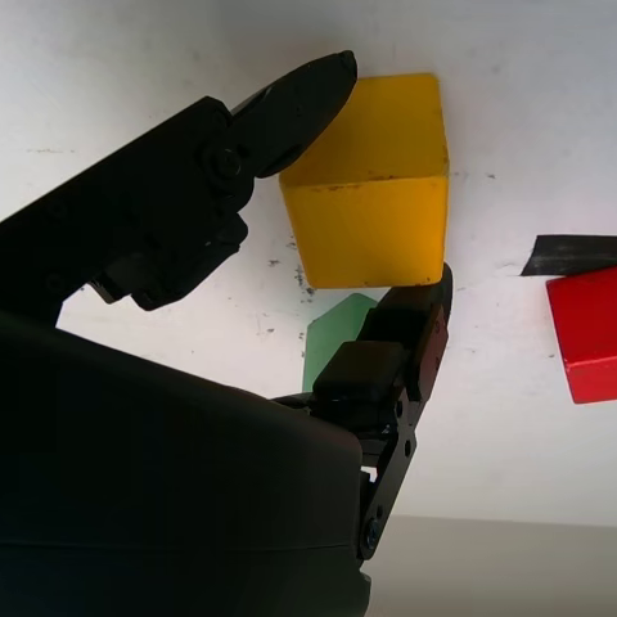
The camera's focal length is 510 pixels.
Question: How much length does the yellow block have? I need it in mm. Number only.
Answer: 67

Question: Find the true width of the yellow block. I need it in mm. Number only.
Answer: 45

